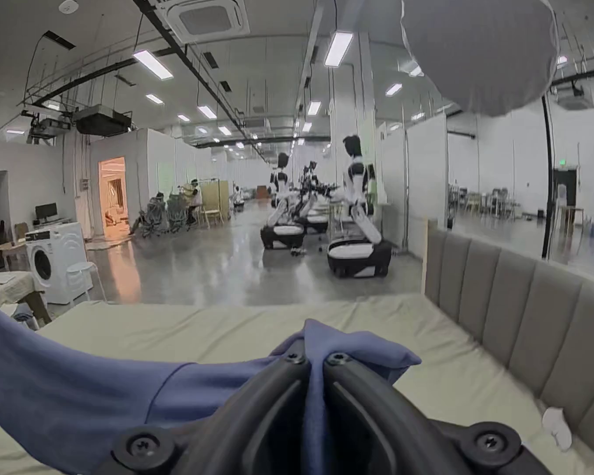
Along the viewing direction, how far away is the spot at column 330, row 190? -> Around 2.51 metres.
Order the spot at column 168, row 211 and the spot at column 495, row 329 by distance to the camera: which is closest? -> The closer one is the spot at column 495, row 329.
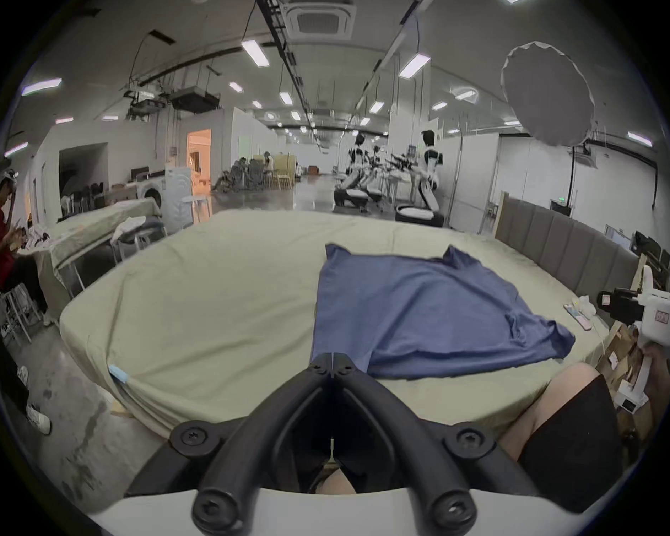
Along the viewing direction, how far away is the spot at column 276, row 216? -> Around 1.05 metres.
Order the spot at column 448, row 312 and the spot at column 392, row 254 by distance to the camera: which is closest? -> The closer one is the spot at column 448, row 312.
